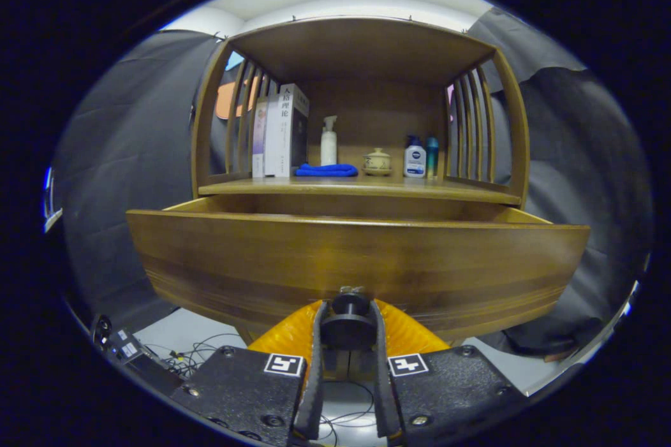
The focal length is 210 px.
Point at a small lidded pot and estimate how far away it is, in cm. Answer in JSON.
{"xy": [377, 161], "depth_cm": 53.3}
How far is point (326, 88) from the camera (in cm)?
52.6
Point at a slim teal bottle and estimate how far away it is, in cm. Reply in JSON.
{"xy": [432, 156], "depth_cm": 57.3}
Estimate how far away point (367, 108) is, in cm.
54.8
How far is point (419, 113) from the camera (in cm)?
54.4
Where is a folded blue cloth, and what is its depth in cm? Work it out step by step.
Pixel: (326, 170)
Edge pixels: (296, 170), (358, 171)
Apparent span = √((358 − 296)² + (171 − 170)²) = 62 px
Real span ≈ 14.7 cm
Depth = focal length × real span ÷ apparent span = 210 × 14.7 ÷ 62 = 49.8 cm
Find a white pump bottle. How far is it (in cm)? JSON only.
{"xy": [328, 143], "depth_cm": 54.4}
